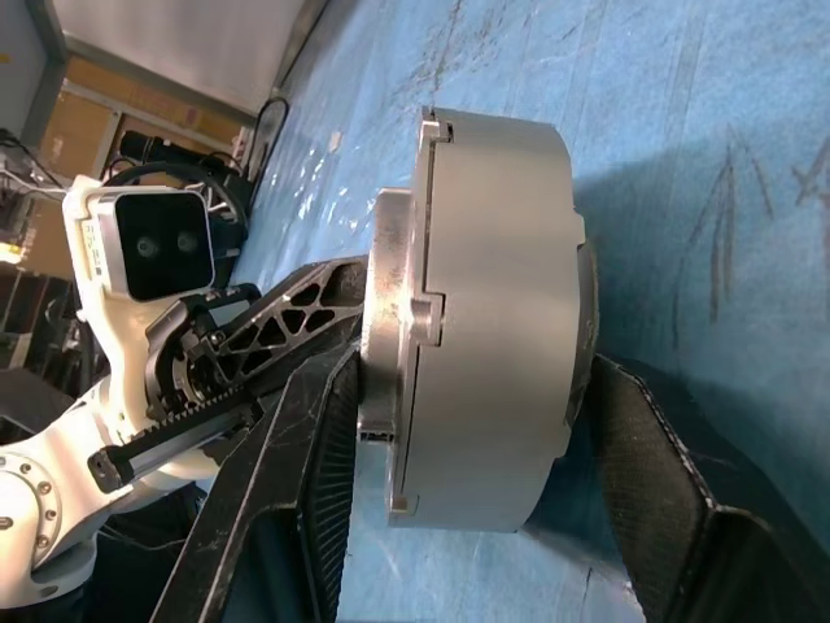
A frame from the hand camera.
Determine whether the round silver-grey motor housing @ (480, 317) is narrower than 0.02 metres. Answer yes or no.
no
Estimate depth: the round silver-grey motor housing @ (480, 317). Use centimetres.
around 8.3 centimetres
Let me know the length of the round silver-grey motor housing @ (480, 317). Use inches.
around 3.4 inches
